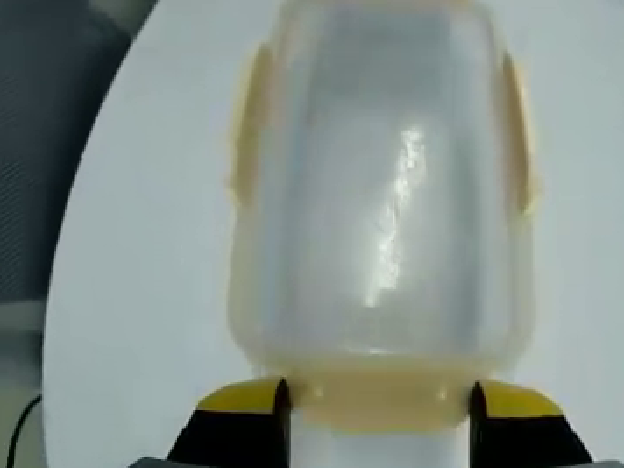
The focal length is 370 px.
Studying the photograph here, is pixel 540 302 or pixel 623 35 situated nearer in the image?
pixel 540 302

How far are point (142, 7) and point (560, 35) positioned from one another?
15.55 inches

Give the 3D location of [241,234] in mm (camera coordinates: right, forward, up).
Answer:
(-42, 218, 0)

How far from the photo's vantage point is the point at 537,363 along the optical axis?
178mm

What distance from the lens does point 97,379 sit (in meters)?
0.211

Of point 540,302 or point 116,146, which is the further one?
point 116,146

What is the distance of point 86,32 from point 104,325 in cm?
25.0

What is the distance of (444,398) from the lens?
109mm

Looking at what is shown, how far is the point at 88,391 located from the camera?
210mm

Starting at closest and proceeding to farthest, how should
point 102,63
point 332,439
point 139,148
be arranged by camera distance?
point 332,439 < point 139,148 < point 102,63

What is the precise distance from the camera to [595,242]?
188mm

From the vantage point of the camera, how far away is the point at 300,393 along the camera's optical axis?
0.385 feet

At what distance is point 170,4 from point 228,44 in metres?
0.103

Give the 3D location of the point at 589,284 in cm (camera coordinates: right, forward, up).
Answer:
(17.1, 18.3, -3.4)

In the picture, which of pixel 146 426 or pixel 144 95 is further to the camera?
pixel 144 95

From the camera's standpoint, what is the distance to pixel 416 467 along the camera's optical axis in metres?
0.174

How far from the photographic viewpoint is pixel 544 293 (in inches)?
7.35

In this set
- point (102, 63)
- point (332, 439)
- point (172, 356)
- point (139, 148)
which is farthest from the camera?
point (102, 63)

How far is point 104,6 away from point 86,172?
16.4 cm

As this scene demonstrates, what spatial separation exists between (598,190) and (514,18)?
0.162 m

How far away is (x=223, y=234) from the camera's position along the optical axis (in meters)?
0.222

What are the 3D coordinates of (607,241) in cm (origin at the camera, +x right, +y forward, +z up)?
(19.1, 18.7, -0.7)

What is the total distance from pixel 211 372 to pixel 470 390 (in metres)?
0.151
